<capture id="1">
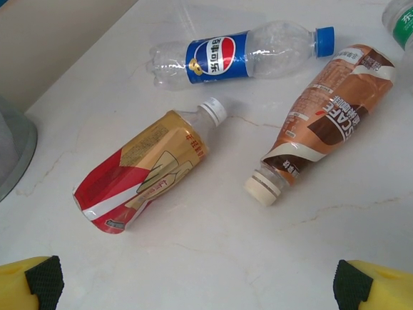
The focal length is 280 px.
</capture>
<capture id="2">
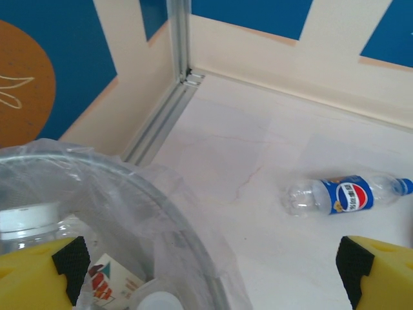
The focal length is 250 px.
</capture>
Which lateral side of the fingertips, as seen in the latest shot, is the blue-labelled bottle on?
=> right
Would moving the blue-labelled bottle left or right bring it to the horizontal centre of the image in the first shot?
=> left
